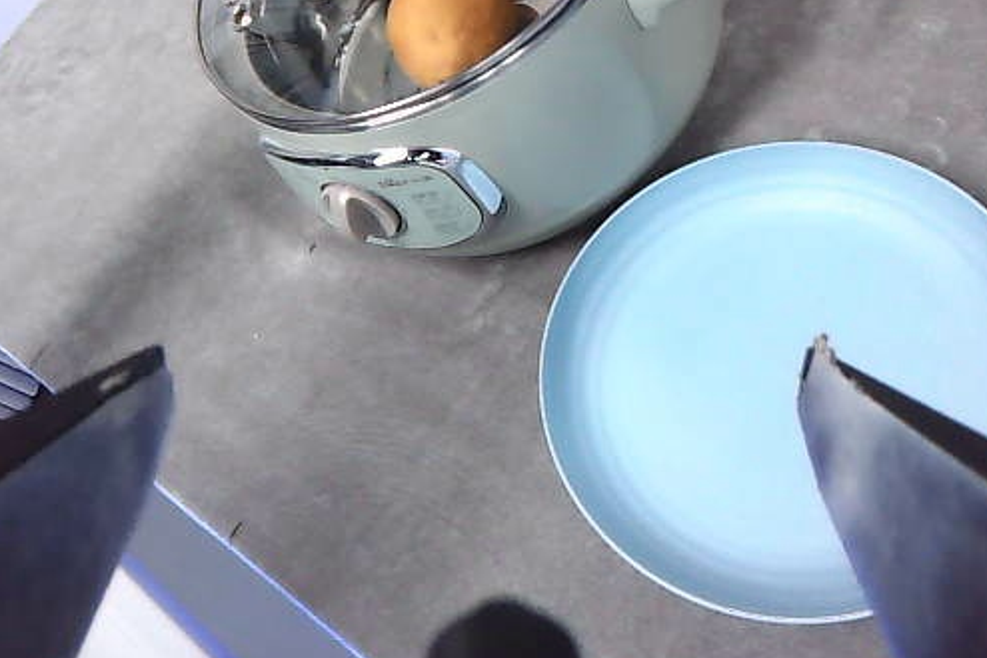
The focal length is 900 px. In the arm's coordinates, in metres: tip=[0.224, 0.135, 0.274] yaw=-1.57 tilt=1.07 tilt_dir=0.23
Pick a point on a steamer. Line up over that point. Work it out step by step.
Steamer: at (494, 163)
Where the gripper would land: below the picture
Gap right in the picture ≈ -0.064 m
Gap up in the picture ≈ 0.186 m
Picture right, in the arm's axes = (cos(yaw), sin(yaw)) = (cos(-1.57), sin(-1.57)) = (0.001, -1.000)
Picture up, in the arm's axes = (-sin(yaw), cos(yaw)) = (1.000, 0.001)
Move = gap right * picture right + gap up * picture up = -0.064 * (0.001, -1.000) + 0.186 * (1.000, 0.001) = (0.186, 0.064) m
Target = tip + move = (0.224, 0.135) + (0.186, 0.064) = (0.410, 0.199) m
Distance to move = sqrt(0.186^2 + 0.064^2) = 0.197 m
Lined up to begin with (within 0.02 m)? 0.197 >= 0.02, so no
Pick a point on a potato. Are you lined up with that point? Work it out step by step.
Potato: at (452, 3)
Where the gripper would land: below the picture
Gap right in the picture ≈ -0.079 m
Gap up in the picture ≈ 0.278 m
Picture right, in the arm's axes = (cos(yaw), sin(yaw)) = (cos(-1.57), sin(-1.57)) = (0.001, -1.000)
Picture up, in the arm's axes = (-sin(yaw), cos(yaw)) = (1.000, 0.001)
Move = gap right * picture right + gap up * picture up = -0.079 * (0.001, -1.000) + 0.278 * (1.000, 0.001) = (0.278, 0.079) m
Target = tip + move = (0.224, 0.135) + (0.278, 0.079) = (0.502, 0.214) m
Distance to move = sqrt(0.278^2 + 0.079^2) = 0.289 m
Lined up (within 0.02 m)? 0.289 >= 0.02, so no
